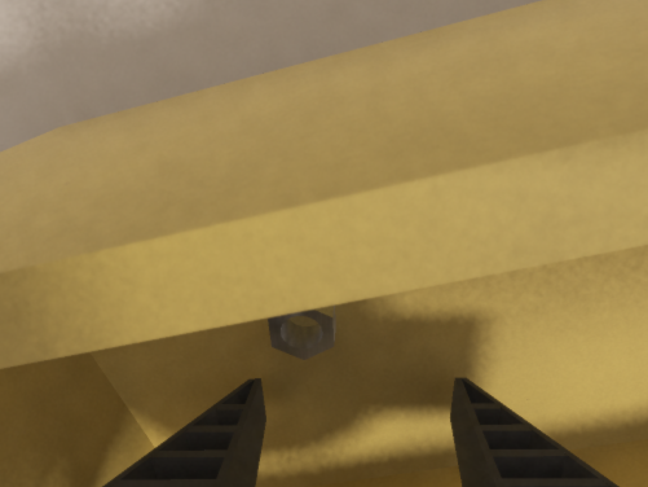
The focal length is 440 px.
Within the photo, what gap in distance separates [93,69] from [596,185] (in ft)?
0.334

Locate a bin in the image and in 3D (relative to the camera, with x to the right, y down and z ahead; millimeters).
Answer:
(378, 218), at (3, -1, 23)

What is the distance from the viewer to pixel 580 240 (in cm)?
2.3

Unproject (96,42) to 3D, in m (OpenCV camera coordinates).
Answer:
(-0.046, -0.041, 0.091)

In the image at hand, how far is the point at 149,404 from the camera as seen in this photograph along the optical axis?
140mm

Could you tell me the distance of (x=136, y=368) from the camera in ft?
0.435

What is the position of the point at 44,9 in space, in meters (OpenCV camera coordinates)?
(-0.055, -0.047, 0.089)

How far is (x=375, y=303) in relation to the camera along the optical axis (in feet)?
0.379

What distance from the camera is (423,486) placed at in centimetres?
14.4

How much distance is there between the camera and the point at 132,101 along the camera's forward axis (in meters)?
0.097

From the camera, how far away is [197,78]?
9.3 centimetres

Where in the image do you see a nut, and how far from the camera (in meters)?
(304, 336), 0.117 meters

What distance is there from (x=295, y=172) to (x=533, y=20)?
5.3 cm

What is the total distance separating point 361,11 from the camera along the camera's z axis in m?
0.084
